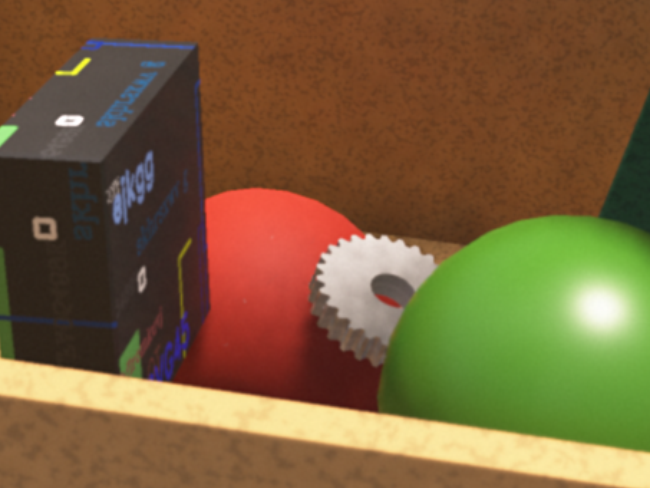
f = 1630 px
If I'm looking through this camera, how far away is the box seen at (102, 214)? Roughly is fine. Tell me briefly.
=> Roughly 338 millimeters from the viewpoint.
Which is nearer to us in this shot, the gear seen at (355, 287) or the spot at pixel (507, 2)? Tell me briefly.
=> The gear seen at (355, 287) is closest.
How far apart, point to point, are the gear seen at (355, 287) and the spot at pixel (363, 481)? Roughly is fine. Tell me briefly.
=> I get 212 millimeters.
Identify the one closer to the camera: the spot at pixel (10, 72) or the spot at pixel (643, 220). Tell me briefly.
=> That would be the spot at pixel (643, 220).
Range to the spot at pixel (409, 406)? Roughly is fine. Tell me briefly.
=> Roughly 269 millimeters.
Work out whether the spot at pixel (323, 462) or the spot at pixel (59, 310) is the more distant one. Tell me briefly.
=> The spot at pixel (59, 310).
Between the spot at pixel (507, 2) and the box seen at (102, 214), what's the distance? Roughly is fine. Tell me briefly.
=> Close to 205 millimeters.
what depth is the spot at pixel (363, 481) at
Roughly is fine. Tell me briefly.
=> Somewhere near 211 millimeters.
